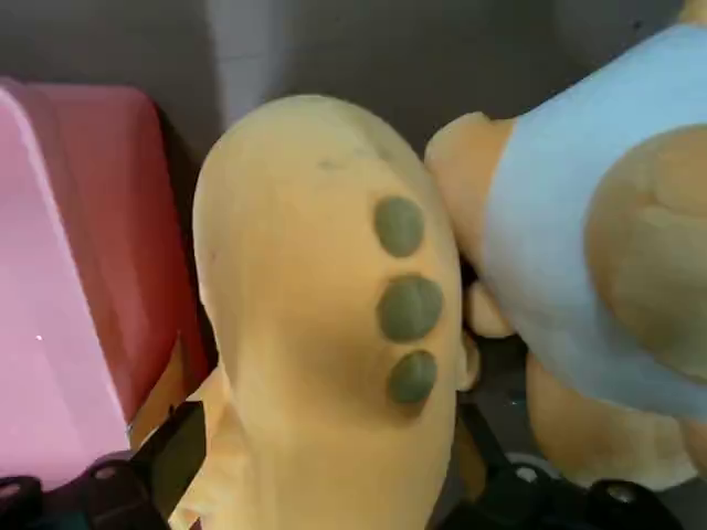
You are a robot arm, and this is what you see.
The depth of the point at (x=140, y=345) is 19.0 centimetres.
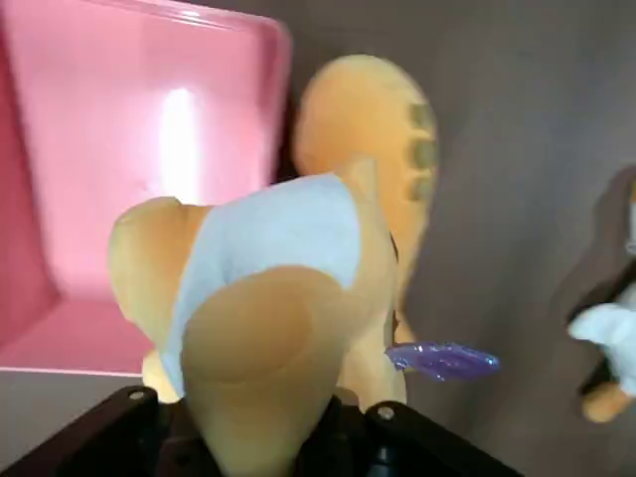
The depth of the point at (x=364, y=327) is 14.0 centimetres.
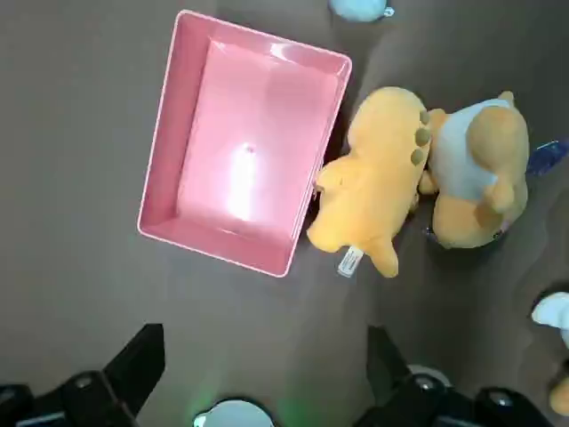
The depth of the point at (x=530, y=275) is 57.8 centimetres.
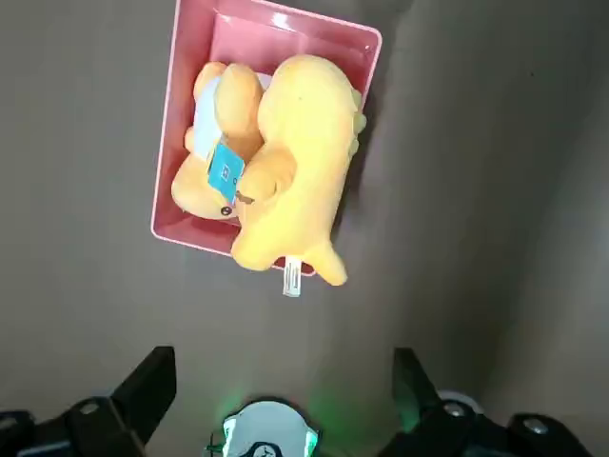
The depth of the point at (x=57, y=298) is 67.7 centimetres.
